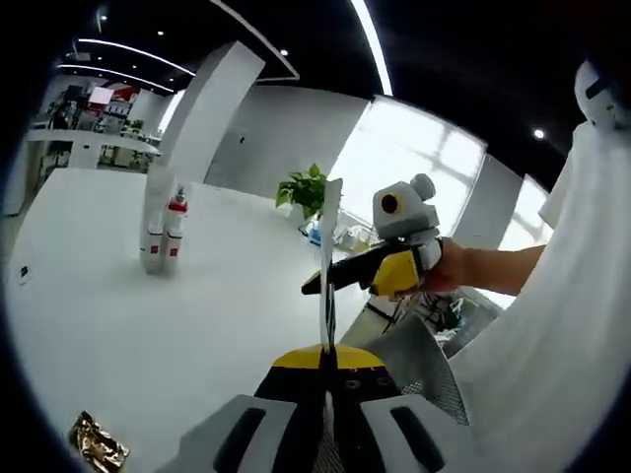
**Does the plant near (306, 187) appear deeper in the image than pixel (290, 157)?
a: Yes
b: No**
b

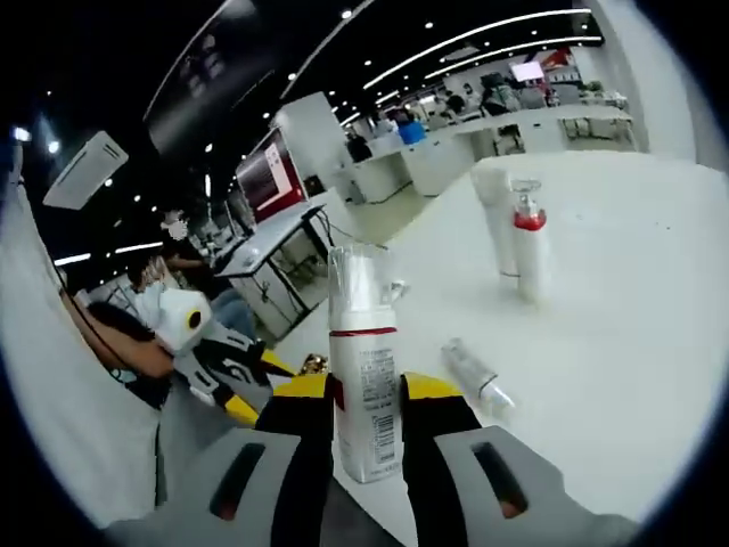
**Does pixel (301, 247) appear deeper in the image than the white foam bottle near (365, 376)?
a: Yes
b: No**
a

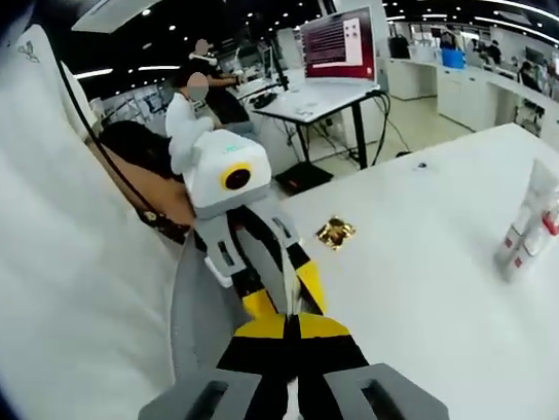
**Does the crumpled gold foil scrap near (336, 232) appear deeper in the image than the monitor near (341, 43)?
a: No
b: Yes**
a

